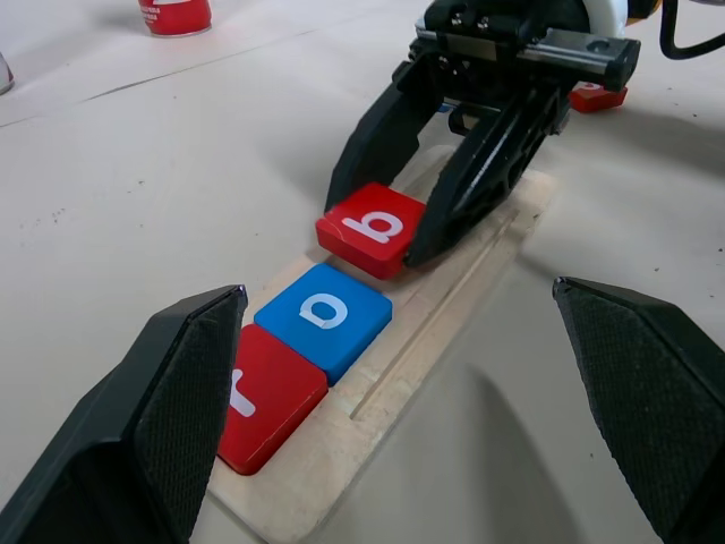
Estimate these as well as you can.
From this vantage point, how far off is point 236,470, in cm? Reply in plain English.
From where the picture was taken, point 236,470 is about 10.7 centimetres away.

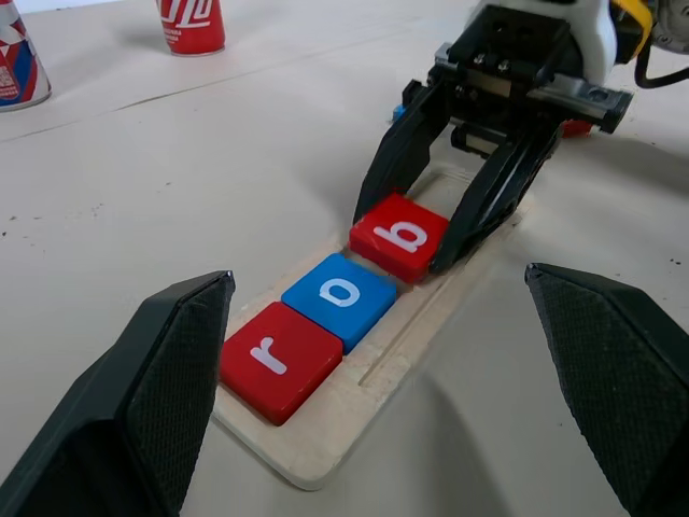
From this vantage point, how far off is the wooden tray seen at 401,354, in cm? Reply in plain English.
From where the picture was taken, the wooden tray seen at 401,354 is about 14.4 centimetres away.

